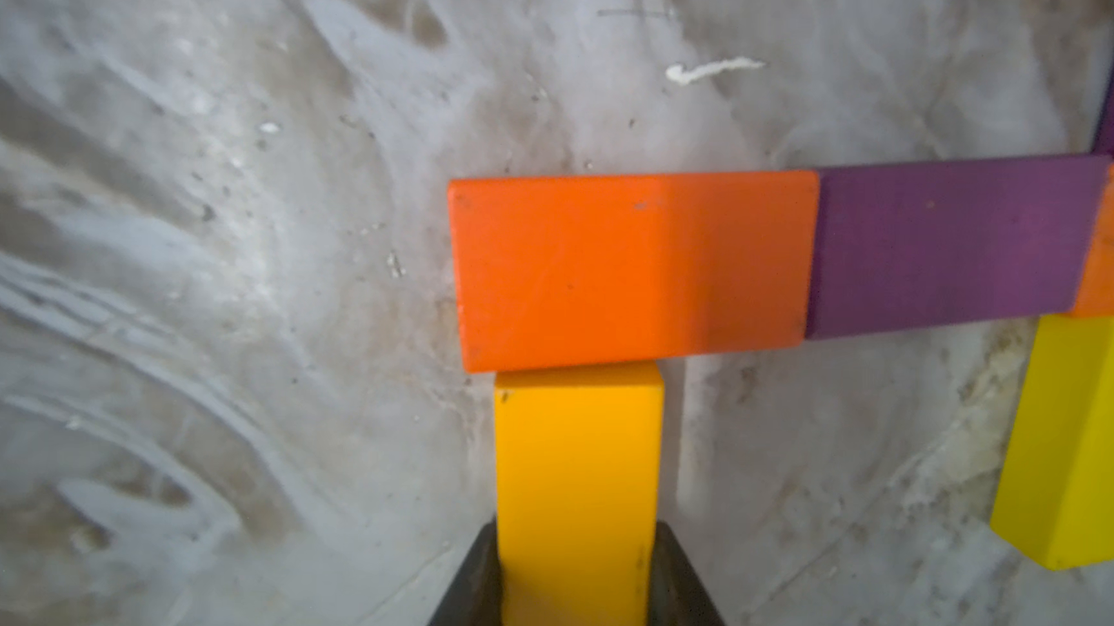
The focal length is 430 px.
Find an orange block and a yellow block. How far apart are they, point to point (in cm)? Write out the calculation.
Orange block: pixel (621, 267), depth ≈ 7.0 cm
Yellow block: pixel (578, 421), depth ≈ 7.4 cm
Gap in the image plane ≈ 2.5 cm
Depth gap = 7.4 - 7.0 = 0.4 cm
Distance = √(gap in the image plane² + depth gap²) = √(2.5² + 0.4²) = 2.5 cm
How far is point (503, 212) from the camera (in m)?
0.065
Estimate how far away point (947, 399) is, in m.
0.105
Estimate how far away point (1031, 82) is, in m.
0.088
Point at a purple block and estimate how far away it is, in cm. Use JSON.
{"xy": [944, 241], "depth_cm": 7.8}
